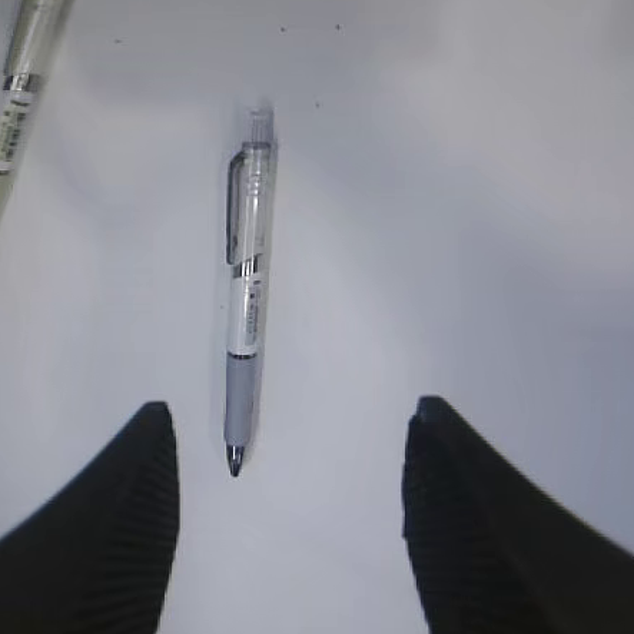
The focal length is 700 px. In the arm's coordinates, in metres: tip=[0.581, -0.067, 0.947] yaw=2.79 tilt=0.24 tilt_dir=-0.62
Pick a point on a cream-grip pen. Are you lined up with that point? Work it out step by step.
Cream-grip pen: at (7, 128)
Spot straight below the gripper: (373, 197)
Offset right in the image ≈ -0.147 m
Offset up in the image ≈ 0.020 m
Image right, in the arm's axes = (cos(yaw), sin(yaw)) = (cos(2.79), sin(2.79)) = (-0.939, 0.344)
Image up, in the arm's axes = (-sin(yaw), cos(yaw)) = (-0.344, -0.939)
Move = offset right * image right + offset up * image up = -0.147 * (-0.939, 0.344) + 0.020 * (-0.344, -0.939) = (0.131, -0.069) m
Target = tip + move = (0.581, -0.067) + (0.131, -0.069) = (0.712, -0.136) m
Length of the move = sqrt(0.131^2 + (-0.069)^2) = 0.148 m
Lined up (within 0.02 m)? 0.148 >= 0.02, so no
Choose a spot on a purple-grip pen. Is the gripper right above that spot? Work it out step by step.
Purple-grip pen: at (244, 292)
Spot straight below the gripper: (373, 197)
Offset right in the image ≈ -0.049 m
Offset up in the image ≈ -0.039 m
Image right, in the arm's axes = (cos(yaw), sin(yaw)) = (cos(2.79), sin(2.79)) = (-0.939, 0.344)
Image up, in the arm's axes = (-sin(yaw), cos(yaw)) = (-0.344, -0.939)
Move = offset right * image right + offset up * image up = -0.049 * (-0.939, 0.344) + (-0.039) * (-0.344, -0.939) = (0.059, 0.020) m
Target = tip + move = (0.581, -0.067) + (0.059, 0.020) = (0.640, -0.047) m
Length of the move = sqrt(0.059^2 + 0.020^2) = 0.062 m
Lined up (within 0.02 m)? 0.062 >= 0.02, so no
